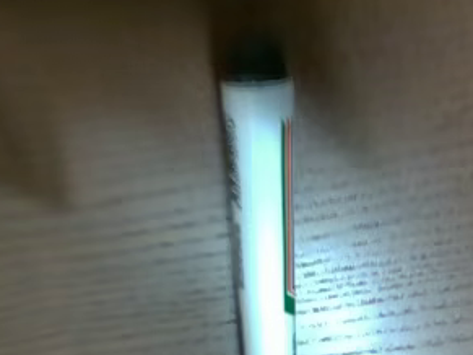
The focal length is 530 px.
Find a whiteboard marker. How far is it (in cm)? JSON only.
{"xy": [256, 88], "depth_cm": 11.0}
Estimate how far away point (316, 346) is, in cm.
15.8
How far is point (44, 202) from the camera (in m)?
0.136
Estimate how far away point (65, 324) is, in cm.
15.2
